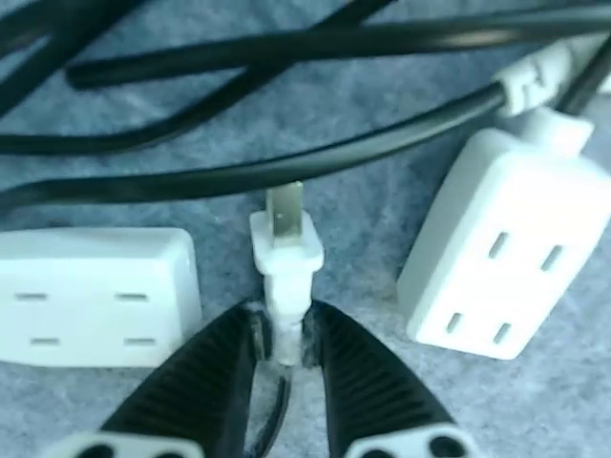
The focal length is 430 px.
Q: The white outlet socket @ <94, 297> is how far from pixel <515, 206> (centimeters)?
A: Roughly 9.6cm.
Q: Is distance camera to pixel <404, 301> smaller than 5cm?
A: No.
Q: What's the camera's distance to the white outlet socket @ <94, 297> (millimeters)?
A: Roughly 102mm.
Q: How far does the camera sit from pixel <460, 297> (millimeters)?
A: Roughly 100mm.
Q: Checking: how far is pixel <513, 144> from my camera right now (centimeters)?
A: Roughly 8.9cm.
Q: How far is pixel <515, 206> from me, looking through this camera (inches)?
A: Roughly 3.5in.
